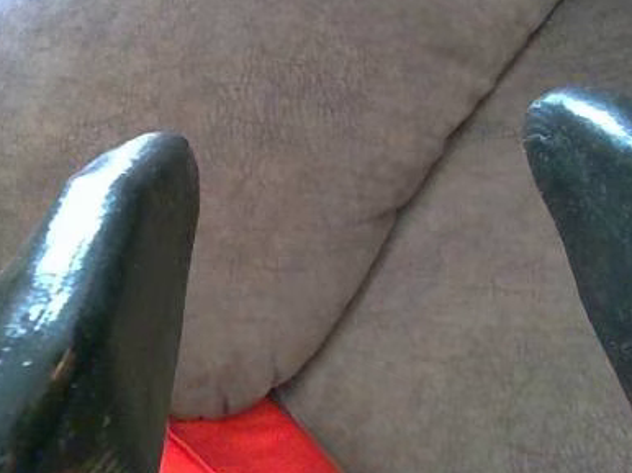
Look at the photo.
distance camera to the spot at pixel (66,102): 0.300 m
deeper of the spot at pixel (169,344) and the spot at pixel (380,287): The spot at pixel (380,287)
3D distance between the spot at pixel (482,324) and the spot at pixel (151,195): 0.274 m
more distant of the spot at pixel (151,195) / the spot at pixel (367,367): The spot at pixel (367,367)
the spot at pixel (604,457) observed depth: 0.289 m
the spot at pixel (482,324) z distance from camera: 0.327 m
